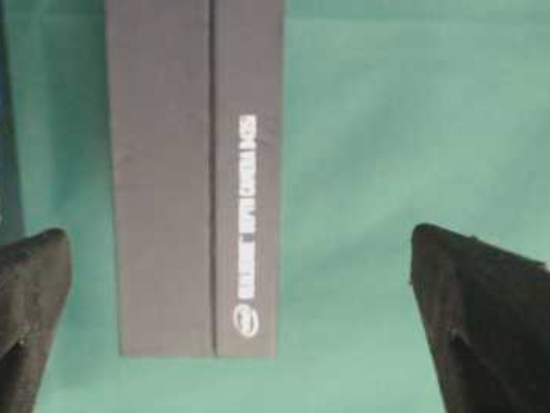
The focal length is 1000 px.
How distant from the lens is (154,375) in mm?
429

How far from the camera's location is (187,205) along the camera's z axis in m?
0.31

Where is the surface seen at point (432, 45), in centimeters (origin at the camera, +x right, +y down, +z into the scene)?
(6.0, -6.1, 38.3)

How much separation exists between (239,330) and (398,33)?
0.13m

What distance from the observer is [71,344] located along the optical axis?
0.42 meters

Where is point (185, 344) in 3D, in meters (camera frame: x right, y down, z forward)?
(-0.029, 0.045, 0.326)

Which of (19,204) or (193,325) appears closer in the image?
(193,325)

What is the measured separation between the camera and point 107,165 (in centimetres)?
39.4

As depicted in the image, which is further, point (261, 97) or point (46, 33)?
point (46, 33)

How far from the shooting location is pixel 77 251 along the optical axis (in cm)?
40.7

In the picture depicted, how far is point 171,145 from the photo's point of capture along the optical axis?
0.985ft

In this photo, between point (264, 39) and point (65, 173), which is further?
point (65, 173)

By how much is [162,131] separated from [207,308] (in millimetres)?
61

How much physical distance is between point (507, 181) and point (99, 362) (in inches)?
7.33

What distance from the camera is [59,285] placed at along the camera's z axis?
0.556 ft

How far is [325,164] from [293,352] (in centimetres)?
8.5

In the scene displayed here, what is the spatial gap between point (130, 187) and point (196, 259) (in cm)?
3.1

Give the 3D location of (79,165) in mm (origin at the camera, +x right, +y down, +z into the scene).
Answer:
(-77, -16, 393)

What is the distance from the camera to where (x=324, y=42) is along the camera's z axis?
0.38 metres

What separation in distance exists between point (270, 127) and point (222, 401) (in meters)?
0.18

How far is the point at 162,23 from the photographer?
0.29 metres
